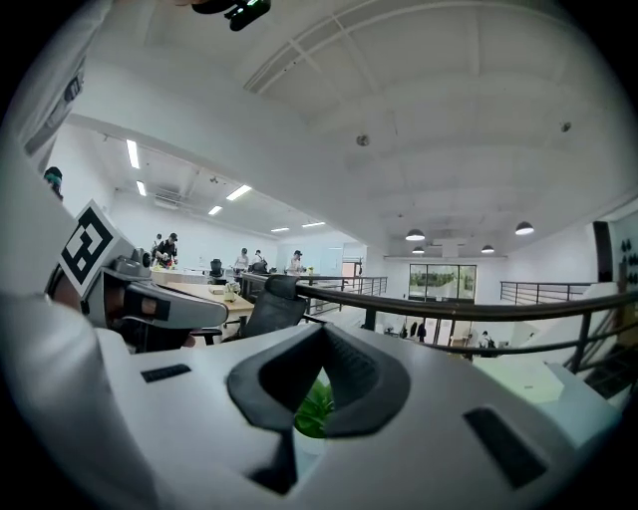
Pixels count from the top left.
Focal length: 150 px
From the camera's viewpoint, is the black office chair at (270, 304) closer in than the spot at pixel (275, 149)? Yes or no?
yes
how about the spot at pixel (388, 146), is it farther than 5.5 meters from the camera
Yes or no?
no
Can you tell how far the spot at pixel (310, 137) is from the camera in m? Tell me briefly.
I'd say 2.33 meters.
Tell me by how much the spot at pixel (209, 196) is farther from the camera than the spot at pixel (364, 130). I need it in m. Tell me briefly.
Around 2.51 meters deeper.
